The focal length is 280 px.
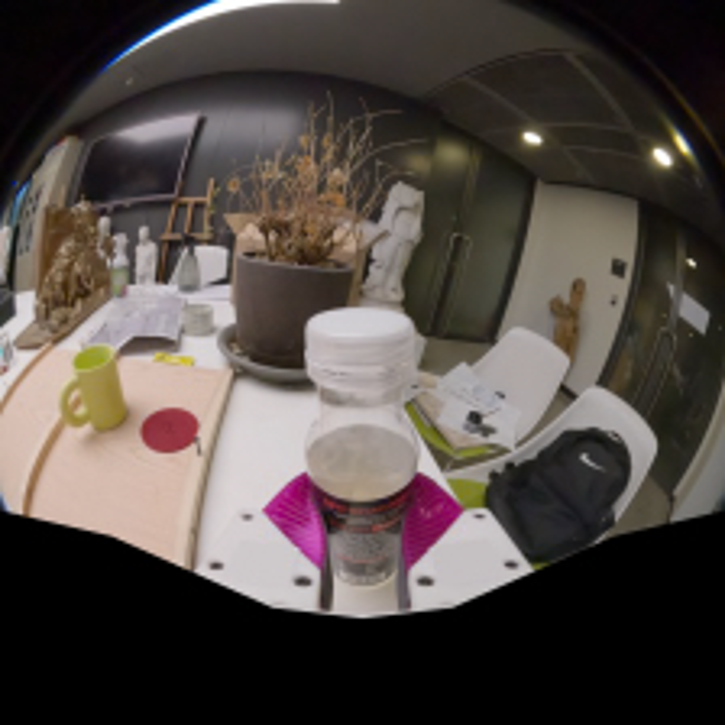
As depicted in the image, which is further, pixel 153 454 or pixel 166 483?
pixel 153 454

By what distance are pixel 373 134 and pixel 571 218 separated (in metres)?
2.637

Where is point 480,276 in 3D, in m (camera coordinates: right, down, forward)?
(1.490, -1.079, 3.300)

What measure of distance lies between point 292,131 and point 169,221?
134.9cm

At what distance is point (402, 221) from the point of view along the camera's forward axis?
2.002 meters

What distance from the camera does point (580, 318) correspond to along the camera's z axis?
101.22 inches

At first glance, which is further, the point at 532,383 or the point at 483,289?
the point at 483,289

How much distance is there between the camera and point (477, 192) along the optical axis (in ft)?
8.978

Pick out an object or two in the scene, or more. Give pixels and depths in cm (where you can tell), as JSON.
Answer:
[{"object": "tabletop", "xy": [244, 503]}, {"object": "white-capped plastic bottle", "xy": [360, 454], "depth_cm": 9.3}]

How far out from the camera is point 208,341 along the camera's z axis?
1.853 feet

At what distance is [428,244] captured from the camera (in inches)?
113.24

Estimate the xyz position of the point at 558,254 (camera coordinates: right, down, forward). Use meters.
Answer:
(2.513, -1.384, 2.813)

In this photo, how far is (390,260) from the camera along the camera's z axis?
2.145 m

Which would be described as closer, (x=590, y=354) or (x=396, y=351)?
(x=396, y=351)

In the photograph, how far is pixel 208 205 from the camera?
1.853 metres

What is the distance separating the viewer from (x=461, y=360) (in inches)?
115.82

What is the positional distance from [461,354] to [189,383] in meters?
3.056

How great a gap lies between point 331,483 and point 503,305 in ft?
13.656
